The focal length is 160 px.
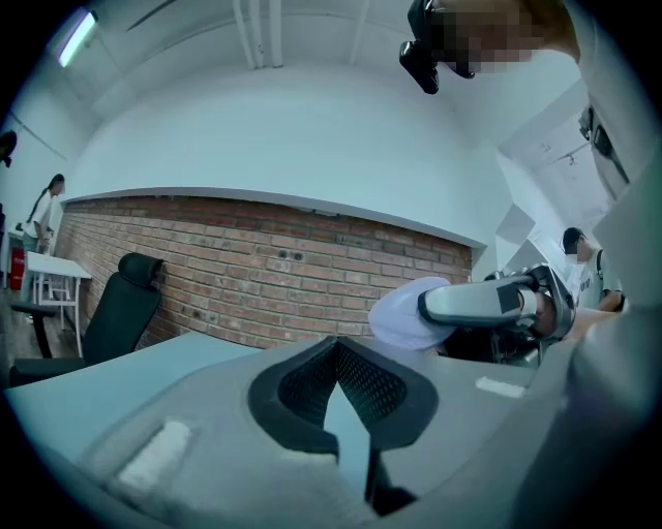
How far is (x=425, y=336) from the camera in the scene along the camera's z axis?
10.0cm

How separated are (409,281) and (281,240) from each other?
65.3 cm

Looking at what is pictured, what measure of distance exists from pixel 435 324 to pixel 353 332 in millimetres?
634

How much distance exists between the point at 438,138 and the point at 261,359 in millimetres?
1362

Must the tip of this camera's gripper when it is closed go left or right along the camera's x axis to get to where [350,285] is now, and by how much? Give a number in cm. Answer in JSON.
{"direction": "right", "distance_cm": 6.7}

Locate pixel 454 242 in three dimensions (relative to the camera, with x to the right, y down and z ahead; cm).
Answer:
(74.7, -12.2, 82.0)

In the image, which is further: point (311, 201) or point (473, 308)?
point (311, 201)

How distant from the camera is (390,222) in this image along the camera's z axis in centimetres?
69.4

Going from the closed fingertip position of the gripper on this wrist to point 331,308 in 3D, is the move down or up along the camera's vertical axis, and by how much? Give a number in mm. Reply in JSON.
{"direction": "down", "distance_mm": 154}

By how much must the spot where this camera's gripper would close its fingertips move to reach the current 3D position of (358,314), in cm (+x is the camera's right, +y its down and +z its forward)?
(10.5, 18.8, 57.7)

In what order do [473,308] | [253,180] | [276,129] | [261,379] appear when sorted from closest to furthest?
[261,379] → [473,308] → [253,180] → [276,129]

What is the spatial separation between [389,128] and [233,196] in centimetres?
92.9

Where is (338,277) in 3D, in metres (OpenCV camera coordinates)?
(0.023, 0.070, 0.699)

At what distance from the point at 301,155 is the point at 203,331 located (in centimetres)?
93.4

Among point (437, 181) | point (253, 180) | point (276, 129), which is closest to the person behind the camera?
point (253, 180)

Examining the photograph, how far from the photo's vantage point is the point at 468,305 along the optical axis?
8.4cm

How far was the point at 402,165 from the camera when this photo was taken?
0.68 metres

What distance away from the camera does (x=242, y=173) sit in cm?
56.8

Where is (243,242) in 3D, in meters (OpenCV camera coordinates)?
(-0.417, -0.092, 0.661)

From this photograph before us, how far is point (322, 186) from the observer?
1.983 ft

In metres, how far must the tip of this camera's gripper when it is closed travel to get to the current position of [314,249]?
0.61

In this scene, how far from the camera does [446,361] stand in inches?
2.38

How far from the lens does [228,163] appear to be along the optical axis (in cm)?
56.5

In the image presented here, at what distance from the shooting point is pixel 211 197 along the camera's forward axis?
0.66 m

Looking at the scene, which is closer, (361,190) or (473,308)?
(473,308)

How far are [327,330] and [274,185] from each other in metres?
0.66
